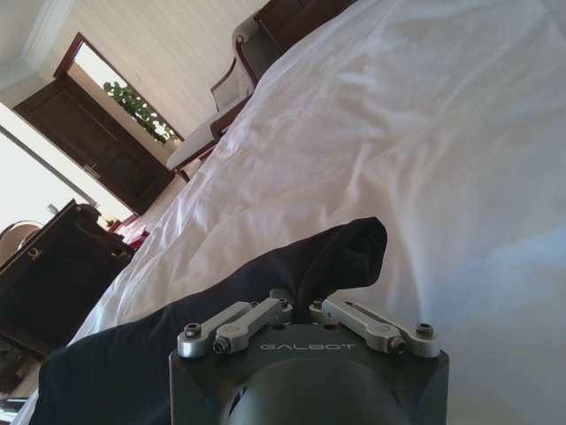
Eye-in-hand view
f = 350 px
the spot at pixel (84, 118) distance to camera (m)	4.78
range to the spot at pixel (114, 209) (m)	5.16
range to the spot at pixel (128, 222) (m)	5.25
